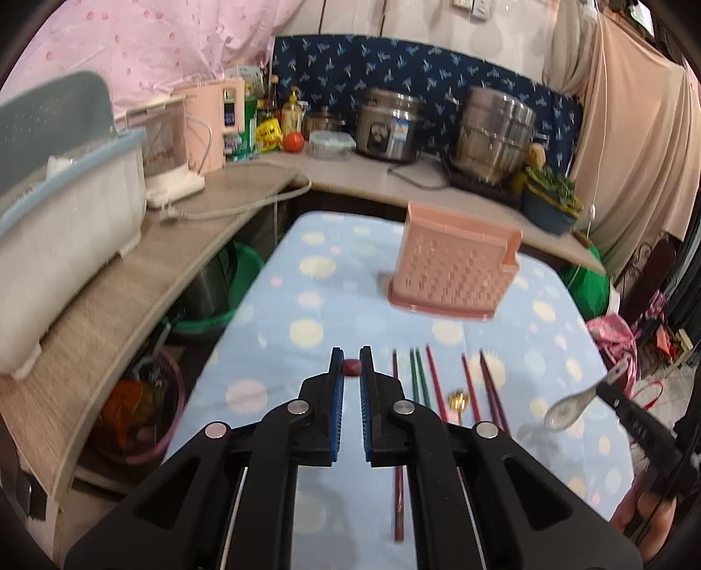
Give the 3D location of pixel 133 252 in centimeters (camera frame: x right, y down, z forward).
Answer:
(-34.0, -5.0, 31.7)

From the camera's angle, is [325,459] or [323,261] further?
[323,261]

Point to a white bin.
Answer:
[66,211]

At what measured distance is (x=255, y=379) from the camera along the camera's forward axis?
0.942 ft

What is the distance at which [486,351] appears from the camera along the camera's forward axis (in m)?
0.35

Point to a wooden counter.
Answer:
[132,281]

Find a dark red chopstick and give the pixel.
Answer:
(352, 367)

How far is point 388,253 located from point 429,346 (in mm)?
220

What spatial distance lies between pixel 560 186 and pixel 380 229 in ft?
1.97

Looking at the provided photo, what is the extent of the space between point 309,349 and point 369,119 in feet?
2.61

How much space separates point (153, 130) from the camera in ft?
1.23

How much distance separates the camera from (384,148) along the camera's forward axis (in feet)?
2.73

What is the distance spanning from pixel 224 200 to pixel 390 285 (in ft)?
1.16

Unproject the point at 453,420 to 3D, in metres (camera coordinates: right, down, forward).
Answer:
(0.121, 0.161, 0.274)

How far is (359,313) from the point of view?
388 mm

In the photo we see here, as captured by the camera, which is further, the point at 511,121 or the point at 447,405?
the point at 511,121

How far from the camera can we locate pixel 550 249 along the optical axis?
63.7 centimetres

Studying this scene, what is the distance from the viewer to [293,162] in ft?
2.51

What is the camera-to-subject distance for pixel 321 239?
0.53 m

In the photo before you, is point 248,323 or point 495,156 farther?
point 495,156
